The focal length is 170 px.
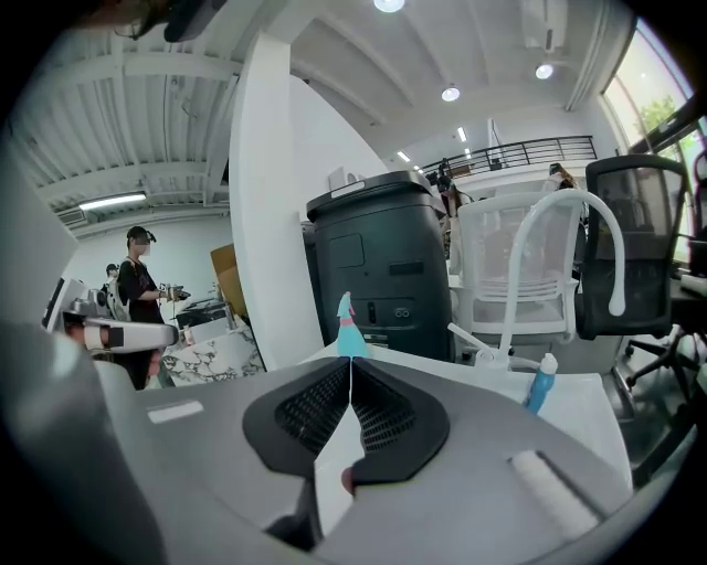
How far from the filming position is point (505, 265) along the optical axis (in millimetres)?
476

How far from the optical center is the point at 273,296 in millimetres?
577

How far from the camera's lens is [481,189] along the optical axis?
383.2 centimetres

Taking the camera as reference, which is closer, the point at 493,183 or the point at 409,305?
the point at 409,305

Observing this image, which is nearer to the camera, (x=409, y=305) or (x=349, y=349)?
(x=349, y=349)

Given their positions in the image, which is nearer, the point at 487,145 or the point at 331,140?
the point at 331,140

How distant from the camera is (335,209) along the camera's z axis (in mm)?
628

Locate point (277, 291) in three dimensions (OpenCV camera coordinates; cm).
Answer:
(-28.6, 5.2, 59.0)

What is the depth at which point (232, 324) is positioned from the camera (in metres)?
0.85

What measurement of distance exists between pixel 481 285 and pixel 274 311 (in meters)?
0.79

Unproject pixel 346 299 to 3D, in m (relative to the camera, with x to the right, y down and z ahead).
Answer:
(-0.021, 0.056, 0.424)

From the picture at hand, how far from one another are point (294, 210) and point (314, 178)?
1.42m

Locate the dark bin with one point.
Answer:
(382, 265)

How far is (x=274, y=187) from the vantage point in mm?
577

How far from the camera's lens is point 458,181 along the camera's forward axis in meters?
4.14

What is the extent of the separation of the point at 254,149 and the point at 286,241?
1.306 feet

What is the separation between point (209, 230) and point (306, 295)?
3975 millimetres

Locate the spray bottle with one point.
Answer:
[350,329]

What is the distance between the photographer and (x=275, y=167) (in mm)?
572
